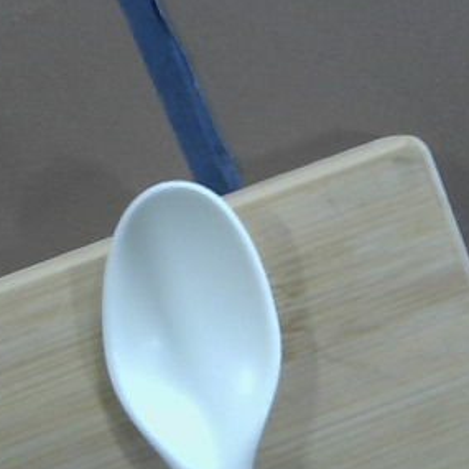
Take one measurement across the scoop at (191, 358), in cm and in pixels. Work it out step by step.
Real span ≈ 3.3 cm
Edges: (106, 358), (280, 358)
Span in pixels = 280 - 106 = 174 px
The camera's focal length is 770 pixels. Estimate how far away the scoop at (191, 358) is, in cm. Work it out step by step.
Depth = focal length · real span / span in pixels = 770 · 3.3 / 174 = 14.6 cm
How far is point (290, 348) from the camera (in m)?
0.155
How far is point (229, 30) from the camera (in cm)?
17.4
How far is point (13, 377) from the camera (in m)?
0.152
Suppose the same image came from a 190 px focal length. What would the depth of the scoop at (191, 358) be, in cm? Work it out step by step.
Depth = focal length · real span / span in pixels = 190 · 3.3 / 174 = 3.6 cm
